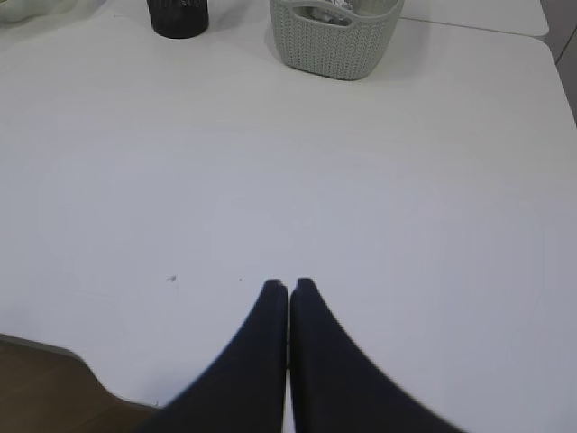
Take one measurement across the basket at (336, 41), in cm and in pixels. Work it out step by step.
Actual size: about 14.0 cm
Edge pixels: (274, 40), (389, 40)
Size in pixels = 389 - 274 = 115 px
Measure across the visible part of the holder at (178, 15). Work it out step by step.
Actual size: about 7.6 cm
Edge pixels: (151, 19), (208, 19)
Size in pixels = 208 - 151 = 57 px
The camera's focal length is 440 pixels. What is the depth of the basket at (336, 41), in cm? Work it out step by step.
Distance = focal length * actual size / size in pixels = 440 * 14.0 / 115 = 53.6 cm
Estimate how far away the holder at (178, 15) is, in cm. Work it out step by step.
Distance = focal length * actual size / size in pixels = 440 * 7.6 / 57 = 58.7 cm
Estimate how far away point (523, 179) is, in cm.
46.1
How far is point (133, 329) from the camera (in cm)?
33.9
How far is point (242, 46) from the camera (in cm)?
59.9
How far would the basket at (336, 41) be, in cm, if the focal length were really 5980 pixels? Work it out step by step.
Distance = focal length * actual size / size in pixels = 5980 * 14.0 / 115 = 728.0 cm
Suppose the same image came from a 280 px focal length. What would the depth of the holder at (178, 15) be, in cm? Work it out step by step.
Distance = focal length * actual size / size in pixels = 280 * 7.6 / 57 = 37.3 cm
